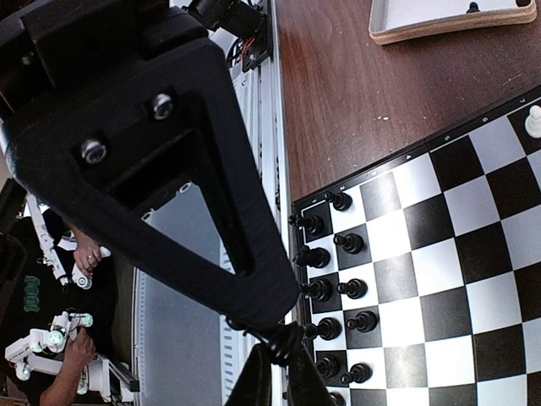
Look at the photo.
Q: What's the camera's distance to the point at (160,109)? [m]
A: It's roughly 0.064 m from the lens.
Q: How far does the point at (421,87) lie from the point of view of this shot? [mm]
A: The point at (421,87) sits about 214 mm away.
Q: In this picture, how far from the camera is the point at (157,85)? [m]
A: The depth is 0.061 m.
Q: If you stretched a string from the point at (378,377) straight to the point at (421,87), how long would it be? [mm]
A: I get 234 mm.
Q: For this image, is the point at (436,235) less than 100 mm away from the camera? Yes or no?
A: no
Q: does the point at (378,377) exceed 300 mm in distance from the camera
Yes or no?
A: no
